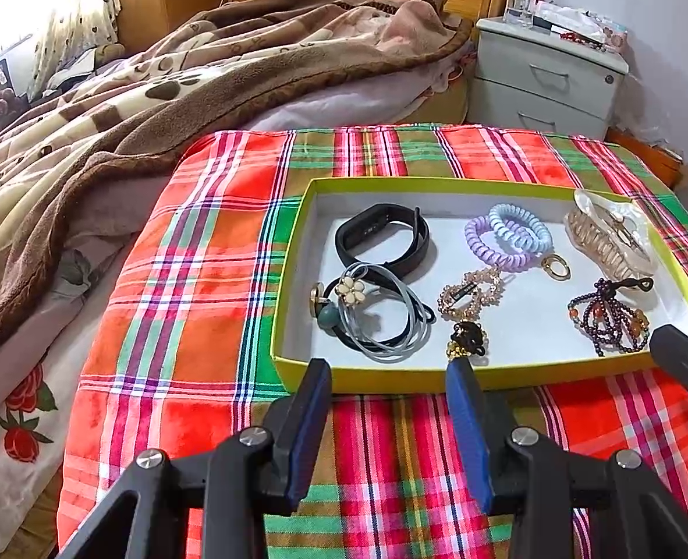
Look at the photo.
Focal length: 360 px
Is the spot at (315,347) set back farther from the camera than the jewelry box at pixel (509,375)? Yes or no?

Yes

Is the spot at (581,499) set back farther from the camera than the spot at (520,279)? Yes or no?

No

Is the spot at (294,453) set back farther from the camera than the spot at (339,524)? Yes or no?

No

Is the spot at (476,423) set back farther from the camera than the spot at (135,168)? Yes or no?

No

Based on this photo, what's the distance between the jewelry box at pixel (509,375) and the spot at (581,499)? Tell me briefly.

Best guess: 10 cm.

How far are the spot at (294,453) and the spot at (520,279) from each other? Tell me briefly.

Close to 20 cm.

How much is the distance from the spot at (339,524) to the spot at (476,423)? Answer in a sentence.

My estimate is 10 cm.

